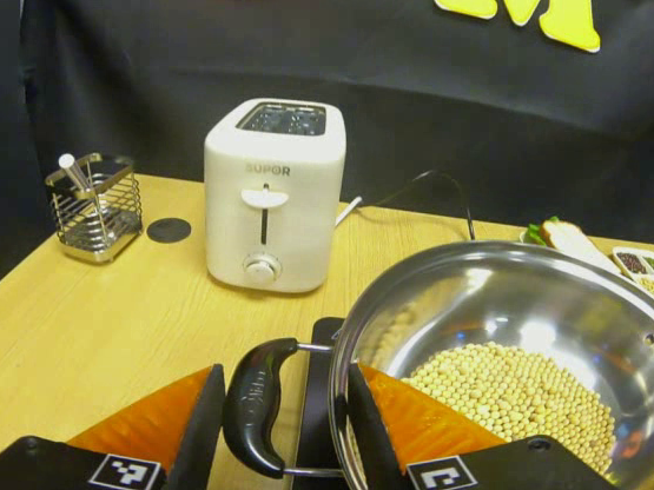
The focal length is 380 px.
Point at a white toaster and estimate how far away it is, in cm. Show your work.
Location: (277, 144)
Edges: (205, 187), (339, 201)
Size in the image = √((339 − 205)² + (201 − 187)²) = 135 px
True size ≈ 11.2 cm
Depth = focal length × true size ÷ size in the image = 380 × 11.2 ÷ 135 = 31.5 cm
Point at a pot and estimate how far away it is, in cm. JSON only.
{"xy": [486, 291], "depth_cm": 24.5}
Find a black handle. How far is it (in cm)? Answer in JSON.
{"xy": [250, 409], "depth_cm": 12.2}
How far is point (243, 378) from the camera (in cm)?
13.7
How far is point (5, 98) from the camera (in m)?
0.476
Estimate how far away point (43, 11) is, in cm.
46.2
